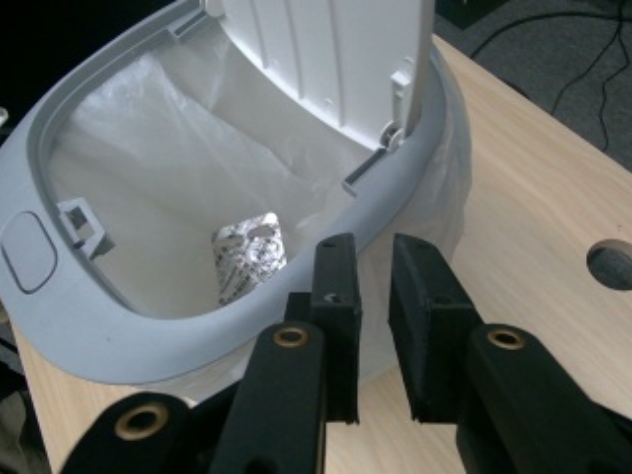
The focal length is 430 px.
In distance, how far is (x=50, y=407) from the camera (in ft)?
1.382

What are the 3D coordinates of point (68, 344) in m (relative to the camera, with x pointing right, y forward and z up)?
(-0.092, 0.162, -0.040)

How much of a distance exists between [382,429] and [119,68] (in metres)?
0.320

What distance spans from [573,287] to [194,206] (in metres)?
0.321

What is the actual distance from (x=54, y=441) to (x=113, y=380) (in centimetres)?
33.6

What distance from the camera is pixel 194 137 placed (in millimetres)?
268

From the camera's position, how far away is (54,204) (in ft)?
0.642

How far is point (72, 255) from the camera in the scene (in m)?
0.175

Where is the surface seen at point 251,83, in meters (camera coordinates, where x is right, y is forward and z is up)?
(-0.040, 0.268, 0.095)

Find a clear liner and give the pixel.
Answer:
(157, 186)

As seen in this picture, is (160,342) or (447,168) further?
(447,168)

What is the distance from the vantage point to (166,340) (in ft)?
0.500

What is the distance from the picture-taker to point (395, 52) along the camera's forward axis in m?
0.143

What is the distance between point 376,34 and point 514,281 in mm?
301

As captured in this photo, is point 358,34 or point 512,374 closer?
point 512,374

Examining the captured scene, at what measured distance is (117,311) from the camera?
6.30 inches

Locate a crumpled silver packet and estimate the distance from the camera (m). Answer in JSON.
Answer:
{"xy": [247, 255], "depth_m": 0.299}

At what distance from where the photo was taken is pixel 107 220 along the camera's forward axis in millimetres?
253

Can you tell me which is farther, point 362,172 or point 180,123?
point 180,123
